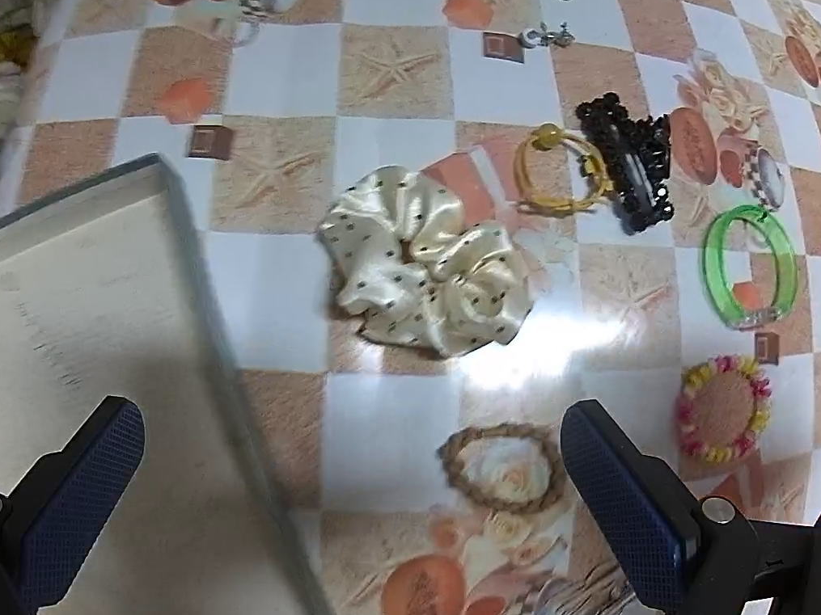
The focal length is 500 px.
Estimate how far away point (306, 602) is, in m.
0.199
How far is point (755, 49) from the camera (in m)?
0.274
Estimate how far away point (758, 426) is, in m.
0.213
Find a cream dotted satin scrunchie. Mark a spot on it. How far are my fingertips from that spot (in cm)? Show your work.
Where the fingertips would meet: at (348, 388), depth ≈ 13.1 cm
Cream dotted satin scrunchie: at (440, 284), depth ≈ 21.2 cm
Forward = object depth - fingertip depth = 21.2 - 13.1 = 8.1 cm
Right of the fingertips ≈ 3.9 cm
Down from the fingertips ≈ -2.4 cm
Distance = √(forward² + right² + down²) = √(8.1² + 3.9² + (-2.4)²) = 9.3 cm
